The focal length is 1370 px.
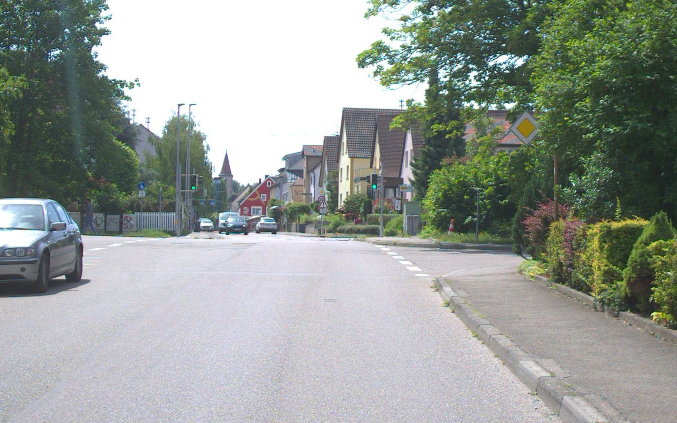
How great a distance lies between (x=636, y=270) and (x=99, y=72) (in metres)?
52.0

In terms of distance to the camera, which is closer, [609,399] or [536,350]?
[609,399]

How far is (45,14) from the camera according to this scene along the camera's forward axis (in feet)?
213

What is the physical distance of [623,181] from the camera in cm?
1669

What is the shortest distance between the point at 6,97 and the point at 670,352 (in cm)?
2662

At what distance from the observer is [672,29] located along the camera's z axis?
54.2ft

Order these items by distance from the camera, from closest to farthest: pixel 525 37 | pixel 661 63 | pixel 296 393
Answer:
pixel 296 393 < pixel 661 63 < pixel 525 37

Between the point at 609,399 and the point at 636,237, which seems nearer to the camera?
the point at 609,399

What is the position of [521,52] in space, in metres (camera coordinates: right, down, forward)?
(6.30, -5.46, 47.28)

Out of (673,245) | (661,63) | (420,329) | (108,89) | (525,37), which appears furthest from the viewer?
(108,89)

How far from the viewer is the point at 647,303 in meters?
14.4

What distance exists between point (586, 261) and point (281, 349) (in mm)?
6070

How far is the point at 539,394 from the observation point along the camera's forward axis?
1030cm

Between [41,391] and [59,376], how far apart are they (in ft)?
2.74

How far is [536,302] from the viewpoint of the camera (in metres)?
16.9

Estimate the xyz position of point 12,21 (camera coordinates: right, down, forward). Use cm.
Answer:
(-1548, -895, 6510)

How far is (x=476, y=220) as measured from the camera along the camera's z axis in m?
51.2

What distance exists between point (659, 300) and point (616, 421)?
5.82 m

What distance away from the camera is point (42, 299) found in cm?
1900

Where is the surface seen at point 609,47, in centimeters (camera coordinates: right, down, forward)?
(350, -210, 1769)

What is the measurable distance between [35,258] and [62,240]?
0.97 meters

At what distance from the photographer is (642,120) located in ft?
54.9

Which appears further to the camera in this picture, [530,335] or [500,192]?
[500,192]
